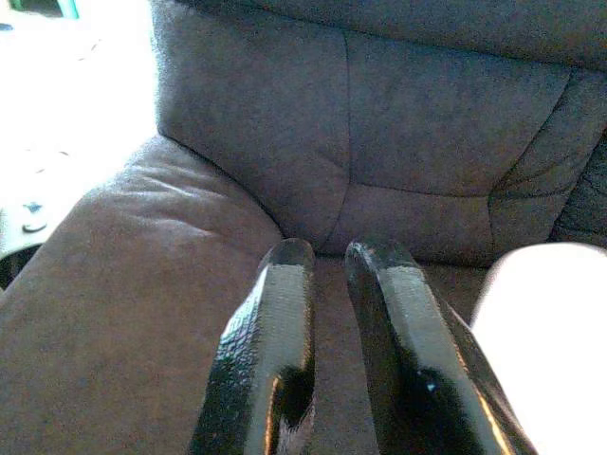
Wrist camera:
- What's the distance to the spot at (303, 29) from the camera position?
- Roughly 456 millimetres.
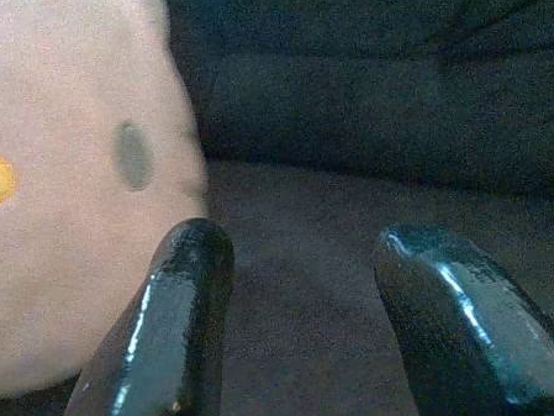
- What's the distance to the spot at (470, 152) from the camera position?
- Roughly 469 millimetres.
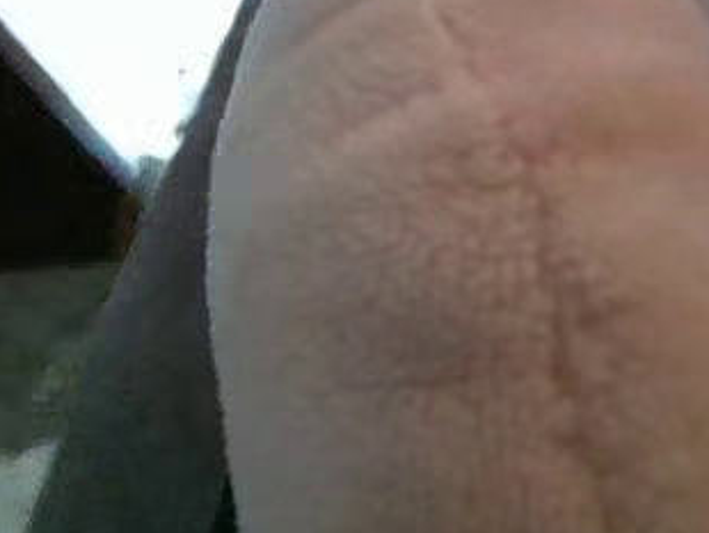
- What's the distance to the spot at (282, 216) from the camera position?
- Roughly 63 millimetres.
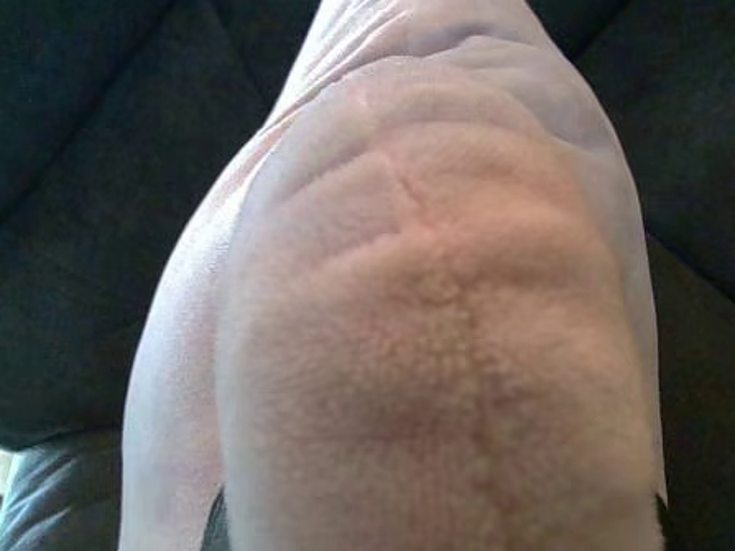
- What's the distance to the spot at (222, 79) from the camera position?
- Roughly 638 millimetres.
